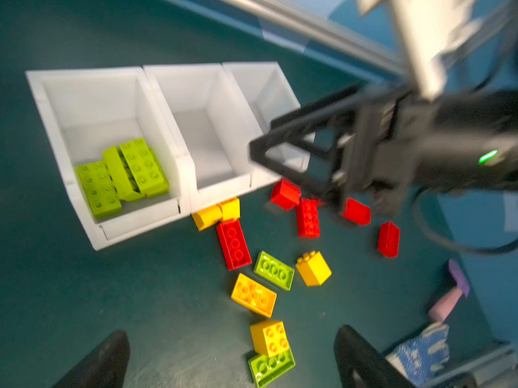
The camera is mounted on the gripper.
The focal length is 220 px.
State whether the lime green brick at (277, 272) appears left or right of the gripper.

The side of the gripper that the lime green brick at (277, 272) is on is the right.

Robot hand: nearer to the square yellow-orange brick at (230, 206) or to the yellow cube at (311, 265)?

Of the square yellow-orange brick at (230, 206) and the yellow cube at (311, 265), the one the claw is nearest to is the square yellow-orange brick.

If I'm looking through this camera, how far away is the lime green brick at (277, 272) in centimetres? Round it.

Seen from the camera, the lime green brick at (277, 272) lies at a depth of 34 centimeters.

